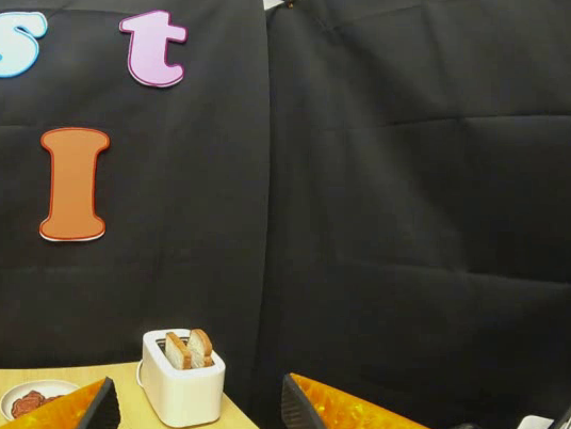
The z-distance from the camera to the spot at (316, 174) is 91.2 centimetres.
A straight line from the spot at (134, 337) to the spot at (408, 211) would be 76.7 centimetres long.
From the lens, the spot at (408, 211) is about 73.7 centimetres away.
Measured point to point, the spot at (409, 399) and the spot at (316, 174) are 67.8 centimetres apart.
